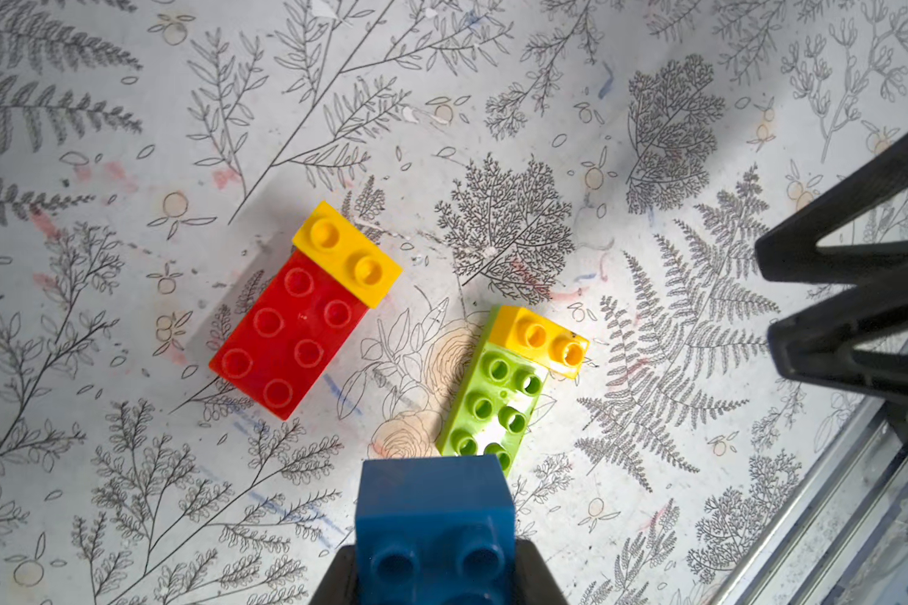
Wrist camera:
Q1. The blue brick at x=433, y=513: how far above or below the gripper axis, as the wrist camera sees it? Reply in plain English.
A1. 2.3cm up.

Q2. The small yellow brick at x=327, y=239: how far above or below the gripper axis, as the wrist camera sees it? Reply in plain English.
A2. 5.4cm up.

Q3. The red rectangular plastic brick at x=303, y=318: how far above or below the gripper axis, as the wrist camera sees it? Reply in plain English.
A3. 2.6cm up.

